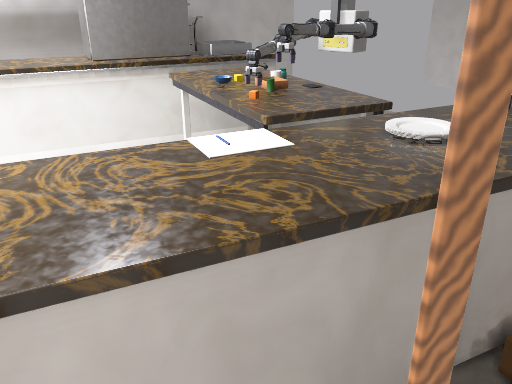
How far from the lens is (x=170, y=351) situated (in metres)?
1.192

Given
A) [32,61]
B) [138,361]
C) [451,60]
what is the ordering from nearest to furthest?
1. [138,361]
2. [32,61]
3. [451,60]

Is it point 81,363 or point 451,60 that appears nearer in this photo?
point 81,363

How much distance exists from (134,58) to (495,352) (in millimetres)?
4159

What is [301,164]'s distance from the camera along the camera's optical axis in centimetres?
155.8

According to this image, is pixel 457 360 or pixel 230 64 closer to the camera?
pixel 457 360

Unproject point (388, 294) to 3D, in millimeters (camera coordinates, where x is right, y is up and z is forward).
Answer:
(451, -349, 1513)

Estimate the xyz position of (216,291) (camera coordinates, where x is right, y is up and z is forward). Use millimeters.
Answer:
(-106, -266, 1190)

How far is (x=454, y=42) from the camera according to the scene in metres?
7.864

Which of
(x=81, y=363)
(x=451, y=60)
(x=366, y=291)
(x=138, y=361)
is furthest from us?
(x=451, y=60)

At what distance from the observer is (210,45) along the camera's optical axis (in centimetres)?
494.2

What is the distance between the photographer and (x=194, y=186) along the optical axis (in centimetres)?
137.5

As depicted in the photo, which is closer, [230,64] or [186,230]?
[186,230]

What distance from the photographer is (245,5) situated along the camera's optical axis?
21.106 ft

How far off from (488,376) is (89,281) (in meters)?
1.689

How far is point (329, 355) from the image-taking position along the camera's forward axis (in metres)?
1.490

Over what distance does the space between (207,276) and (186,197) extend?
0.844 feet

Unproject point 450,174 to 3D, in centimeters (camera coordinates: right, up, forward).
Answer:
(14.7, 1.3, 33.5)

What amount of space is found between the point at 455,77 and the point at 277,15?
11.628 feet

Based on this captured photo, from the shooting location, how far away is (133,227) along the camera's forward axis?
1122 mm

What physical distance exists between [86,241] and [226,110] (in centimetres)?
206.5

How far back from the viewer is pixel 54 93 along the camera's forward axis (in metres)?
4.302

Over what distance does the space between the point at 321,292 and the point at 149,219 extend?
0.573 metres
